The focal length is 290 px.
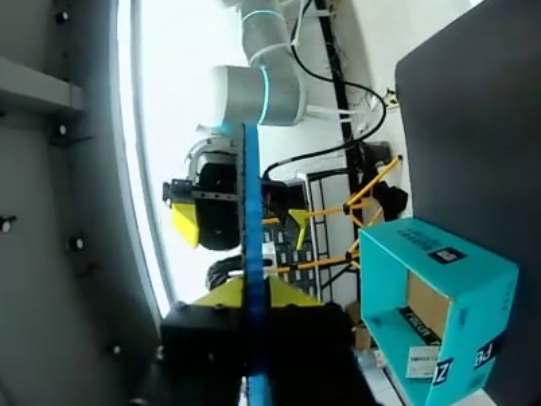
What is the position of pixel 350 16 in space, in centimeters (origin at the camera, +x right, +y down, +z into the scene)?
(83.6, -182.5, 230.2)

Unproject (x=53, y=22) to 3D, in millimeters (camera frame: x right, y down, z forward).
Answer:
(-2606, -2120, 2116)

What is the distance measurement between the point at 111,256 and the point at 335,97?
3241 mm

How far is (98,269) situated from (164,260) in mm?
866

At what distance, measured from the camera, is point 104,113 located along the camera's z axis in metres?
2.65

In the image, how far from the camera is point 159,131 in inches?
117.10

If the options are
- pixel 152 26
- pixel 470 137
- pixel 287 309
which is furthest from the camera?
pixel 152 26

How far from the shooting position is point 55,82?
82.96 inches

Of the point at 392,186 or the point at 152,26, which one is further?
the point at 152,26

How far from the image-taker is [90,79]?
100.56 inches

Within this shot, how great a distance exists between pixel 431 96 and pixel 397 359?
1.943ft

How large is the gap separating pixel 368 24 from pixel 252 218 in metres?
2.62

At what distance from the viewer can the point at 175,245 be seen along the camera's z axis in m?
3.22

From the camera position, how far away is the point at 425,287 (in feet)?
2.07

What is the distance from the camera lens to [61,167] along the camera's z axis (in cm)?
261.8

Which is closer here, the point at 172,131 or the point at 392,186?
the point at 392,186

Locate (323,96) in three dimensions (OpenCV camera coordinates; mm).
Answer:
(625, -1216, 3060)

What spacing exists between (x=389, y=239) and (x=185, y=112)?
2.87m

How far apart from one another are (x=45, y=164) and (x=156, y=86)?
5.207 ft

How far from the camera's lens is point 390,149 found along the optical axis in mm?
2307

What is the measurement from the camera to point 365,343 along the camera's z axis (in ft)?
9.55

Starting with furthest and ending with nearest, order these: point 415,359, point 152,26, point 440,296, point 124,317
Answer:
point 124,317 → point 152,26 → point 440,296 → point 415,359

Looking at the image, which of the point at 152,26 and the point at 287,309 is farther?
the point at 152,26
